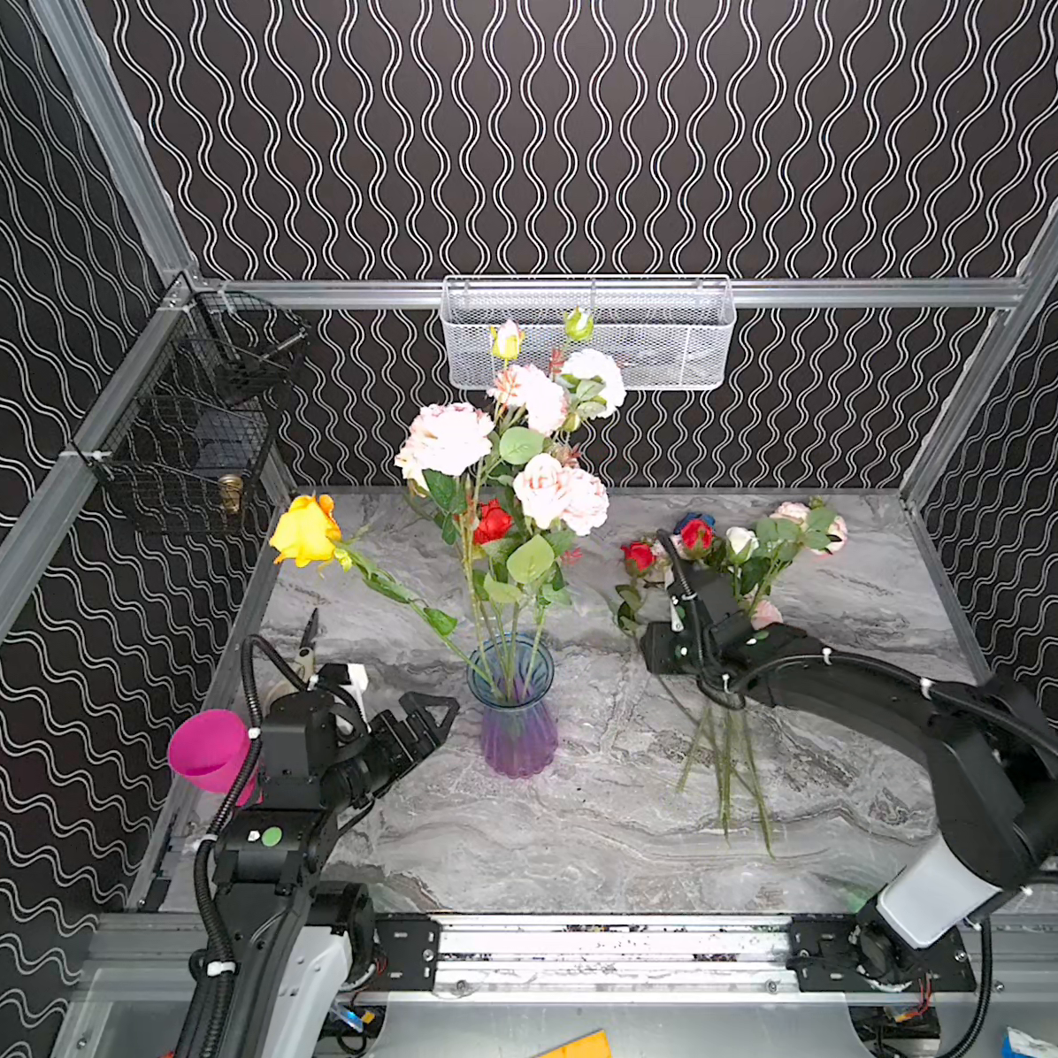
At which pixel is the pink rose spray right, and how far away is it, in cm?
(814, 524), 106.6 cm
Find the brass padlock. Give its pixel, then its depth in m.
(232, 483), 0.834 m
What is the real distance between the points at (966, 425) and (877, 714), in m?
0.789
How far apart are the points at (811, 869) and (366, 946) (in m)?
0.531
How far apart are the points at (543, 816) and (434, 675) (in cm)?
26.7
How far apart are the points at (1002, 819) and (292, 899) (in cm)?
52.5
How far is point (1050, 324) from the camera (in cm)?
92.6
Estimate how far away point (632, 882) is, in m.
0.811
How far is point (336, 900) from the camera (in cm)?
66.9
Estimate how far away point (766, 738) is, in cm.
92.5
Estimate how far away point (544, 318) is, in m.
0.602
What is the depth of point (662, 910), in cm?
79.0
